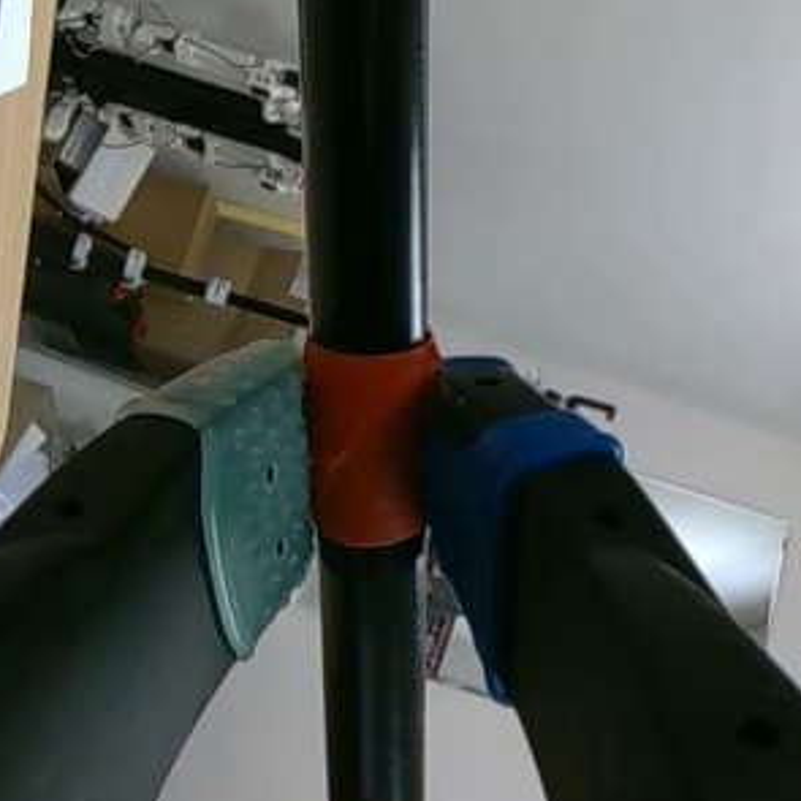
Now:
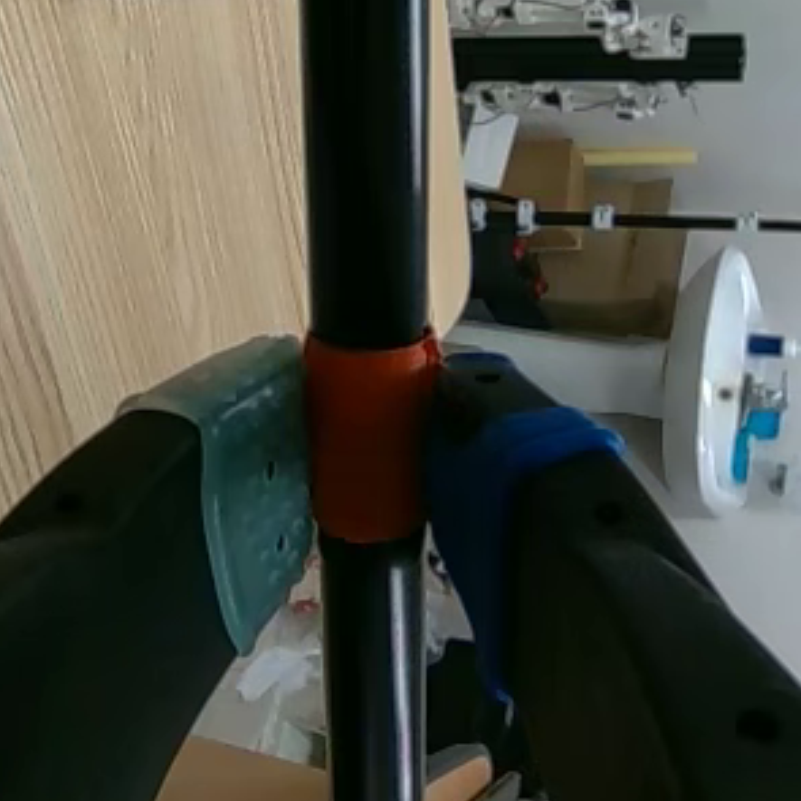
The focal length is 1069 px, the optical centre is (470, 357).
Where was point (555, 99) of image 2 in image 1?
[199, 146]
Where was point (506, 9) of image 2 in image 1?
[167, 42]
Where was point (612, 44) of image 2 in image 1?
[271, 115]
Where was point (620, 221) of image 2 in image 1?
[233, 300]
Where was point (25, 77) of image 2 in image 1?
out of view
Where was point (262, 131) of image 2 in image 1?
out of view
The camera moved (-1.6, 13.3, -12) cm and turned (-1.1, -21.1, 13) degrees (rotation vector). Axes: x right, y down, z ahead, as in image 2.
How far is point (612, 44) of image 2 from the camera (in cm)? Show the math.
Same point in image 1: (271, 115)
Lens distortion: small
Corrected for the turn = (271, 115) rotated by (1.1, 21.1, -13) degrees = (614, 102)
Disparity in y = 102 - 44 = 58 px
Pixels from centre = 102 - 357 = -255 px
Depth = (focal length * move down - pixels from centre * move ahead) / disparity = (1069 * 13.3 - (-255) * (-12)) / 58 = (14217.7 - 3060) / 58 = 11157.7 / 58 = 192.4 cm
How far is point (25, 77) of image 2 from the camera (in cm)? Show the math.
Same point in image 1: out of view, so can't triangulate
Estimated depth ~ 35.4 cm
